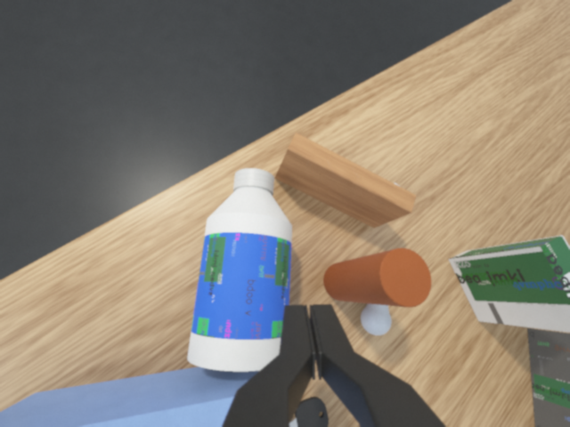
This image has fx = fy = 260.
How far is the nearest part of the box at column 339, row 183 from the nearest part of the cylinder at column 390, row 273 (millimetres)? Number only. 43
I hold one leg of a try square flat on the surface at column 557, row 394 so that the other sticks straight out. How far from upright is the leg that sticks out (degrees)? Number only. 90
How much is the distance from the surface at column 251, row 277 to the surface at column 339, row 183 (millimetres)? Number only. 99
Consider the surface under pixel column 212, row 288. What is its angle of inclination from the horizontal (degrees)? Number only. 42
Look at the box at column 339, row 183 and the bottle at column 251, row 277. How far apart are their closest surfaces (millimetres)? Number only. 16
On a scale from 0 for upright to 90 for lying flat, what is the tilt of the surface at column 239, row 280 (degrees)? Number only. 80
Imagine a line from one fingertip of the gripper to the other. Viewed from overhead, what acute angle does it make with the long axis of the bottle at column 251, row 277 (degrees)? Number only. 86
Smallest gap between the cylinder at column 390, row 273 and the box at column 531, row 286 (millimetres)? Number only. 99
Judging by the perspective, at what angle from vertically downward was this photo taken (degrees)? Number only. 20
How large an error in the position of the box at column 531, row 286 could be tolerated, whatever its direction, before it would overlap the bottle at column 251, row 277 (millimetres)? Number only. 164
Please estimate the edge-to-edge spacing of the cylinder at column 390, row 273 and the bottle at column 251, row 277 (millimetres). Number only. 37
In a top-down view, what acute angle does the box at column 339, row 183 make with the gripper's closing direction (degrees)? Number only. 25
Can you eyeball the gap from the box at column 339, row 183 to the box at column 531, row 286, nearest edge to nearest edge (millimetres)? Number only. 81
